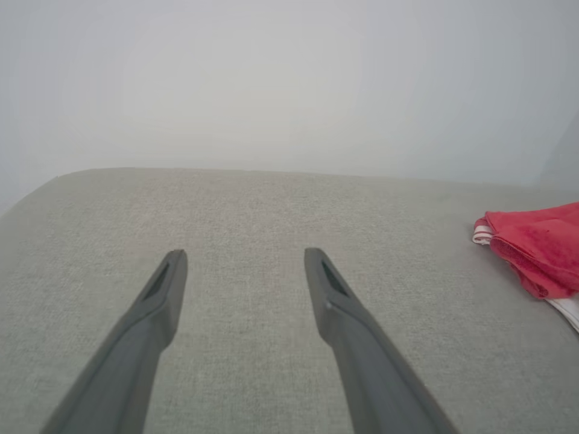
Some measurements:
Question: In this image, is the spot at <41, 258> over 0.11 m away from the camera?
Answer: Yep

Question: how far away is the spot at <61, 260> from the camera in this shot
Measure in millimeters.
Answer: ~252 mm

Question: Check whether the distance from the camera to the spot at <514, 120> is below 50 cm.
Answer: Nope

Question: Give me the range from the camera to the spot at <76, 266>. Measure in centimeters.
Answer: ~24.9 cm

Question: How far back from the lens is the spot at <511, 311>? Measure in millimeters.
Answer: ~261 mm

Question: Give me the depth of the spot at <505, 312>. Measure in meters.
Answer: ~0.261 m

